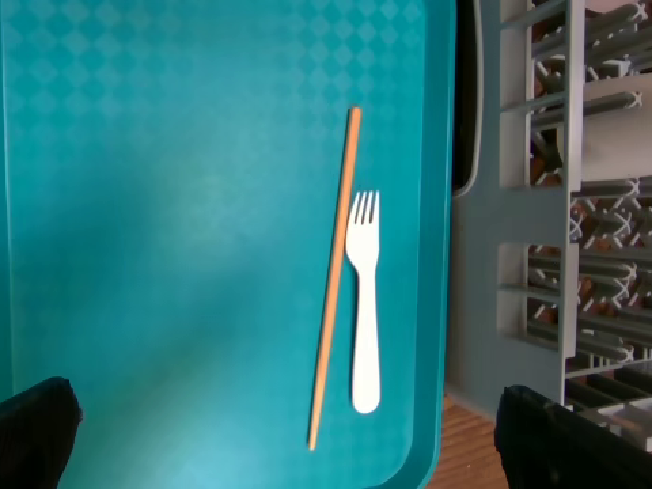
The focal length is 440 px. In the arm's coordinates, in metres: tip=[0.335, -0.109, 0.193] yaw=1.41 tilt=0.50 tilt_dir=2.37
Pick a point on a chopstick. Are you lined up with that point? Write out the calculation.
Chopstick: at (348, 167)
Spot straight below the gripper: (193, 282)
Error right in the picture ≈ 0.105 m
Error up in the picture ≈ 0.077 m
Picture right, in the arm's axes = (cos(yaw), sin(yaw)) = (cos(1.41), sin(1.41)) = (0.160, 0.987)
Picture up, in the arm's axes = (-sin(yaw), cos(yaw)) = (-0.987, 0.160)
Move = error right × picture right + error up × picture up = 0.105 × (0.160, 0.987) + 0.077 × (-0.987, 0.160) = (-0.059, 0.116) m
Target = tip + move = (0.335, -0.109) + (-0.059, 0.116) = (0.276, 0.007) m
Distance to move = √((-0.059)² + 0.116²) = 0.130 m
Lined up (within 0.02 m)? 0.130 ≥ 0.02, so no
